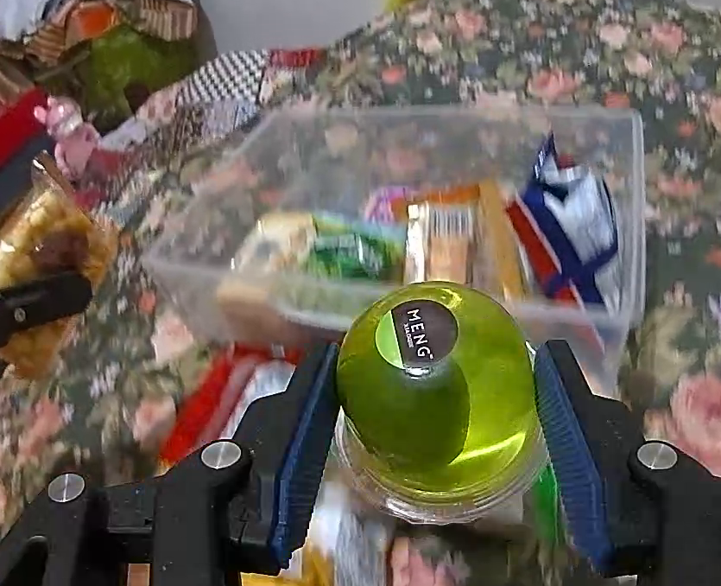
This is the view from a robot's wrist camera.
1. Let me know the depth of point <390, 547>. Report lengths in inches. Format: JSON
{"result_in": 8.5}
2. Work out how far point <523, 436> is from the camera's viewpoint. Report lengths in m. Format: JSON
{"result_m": 0.109}
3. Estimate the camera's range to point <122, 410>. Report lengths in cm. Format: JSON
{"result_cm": 31.4}
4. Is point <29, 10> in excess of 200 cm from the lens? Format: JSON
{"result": false}
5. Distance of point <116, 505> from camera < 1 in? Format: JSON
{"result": false}
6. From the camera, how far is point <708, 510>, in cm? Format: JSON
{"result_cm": 5.7}
